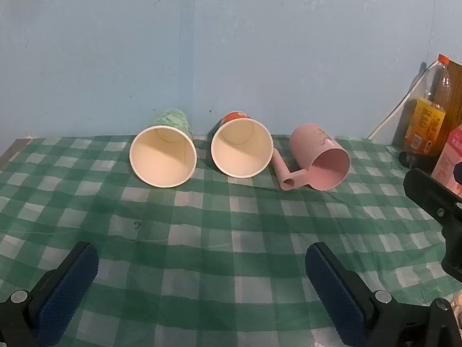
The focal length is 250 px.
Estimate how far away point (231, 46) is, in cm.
37.6
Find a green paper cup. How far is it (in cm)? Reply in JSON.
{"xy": [162, 153], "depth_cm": 38.3}
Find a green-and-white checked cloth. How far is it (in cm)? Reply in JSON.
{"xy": [201, 308], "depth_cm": 19.7}
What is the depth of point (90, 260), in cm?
9.5
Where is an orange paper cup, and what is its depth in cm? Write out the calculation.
Pixel: (241, 146)
Edge pixels: (226, 174), (257, 121)
Apparent size = √((257 - 226)² + (174 - 121)²) = 61 px
Actual size ≈ 8.8 cm
Distance from the camera = focal length × actual size / apparent size = 250 × 8.8 / 61 = 36.1 cm
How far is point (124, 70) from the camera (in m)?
0.388
